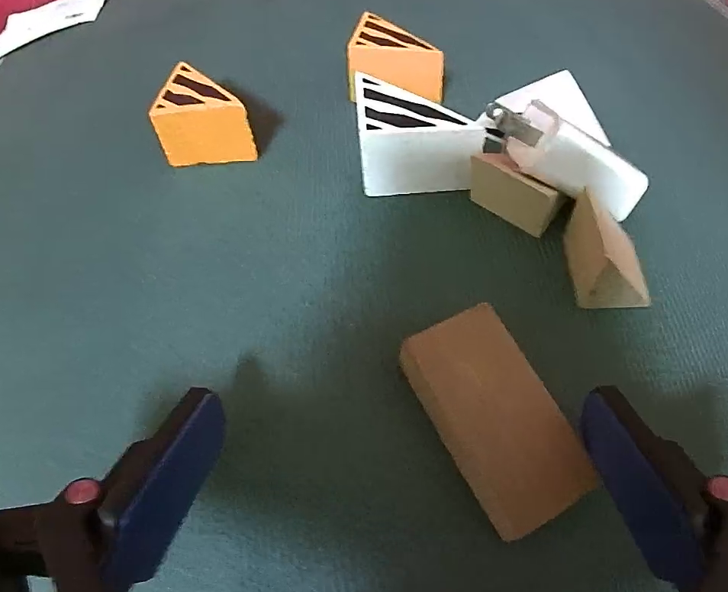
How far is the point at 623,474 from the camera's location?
3.22 inches

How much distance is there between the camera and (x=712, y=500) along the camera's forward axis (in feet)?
0.196

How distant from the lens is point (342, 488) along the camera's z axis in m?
0.116

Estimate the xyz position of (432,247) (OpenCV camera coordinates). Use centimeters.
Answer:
(2.3, -1.6, 15.6)

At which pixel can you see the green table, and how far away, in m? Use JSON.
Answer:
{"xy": [43, 271], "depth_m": 0.161}

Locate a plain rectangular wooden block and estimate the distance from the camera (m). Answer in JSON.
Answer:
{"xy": [498, 421], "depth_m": 0.110}

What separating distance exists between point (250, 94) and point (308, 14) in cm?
9.9

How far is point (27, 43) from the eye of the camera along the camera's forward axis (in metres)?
0.316

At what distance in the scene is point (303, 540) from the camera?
109 millimetres

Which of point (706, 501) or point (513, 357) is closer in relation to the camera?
point (706, 501)

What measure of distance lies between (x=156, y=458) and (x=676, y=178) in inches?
8.43

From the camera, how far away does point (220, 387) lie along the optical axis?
133mm

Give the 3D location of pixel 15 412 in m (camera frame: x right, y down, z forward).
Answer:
(-0.123, 0.043, 0.129)

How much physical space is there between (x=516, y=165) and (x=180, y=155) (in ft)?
0.440

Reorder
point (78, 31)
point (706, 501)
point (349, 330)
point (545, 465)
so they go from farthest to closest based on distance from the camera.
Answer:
point (78, 31) > point (349, 330) > point (545, 465) > point (706, 501)

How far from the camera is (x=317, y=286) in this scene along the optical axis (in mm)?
150

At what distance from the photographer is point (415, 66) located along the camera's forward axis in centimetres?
18.1

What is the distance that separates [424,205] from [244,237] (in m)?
0.066

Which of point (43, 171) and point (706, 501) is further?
point (43, 171)
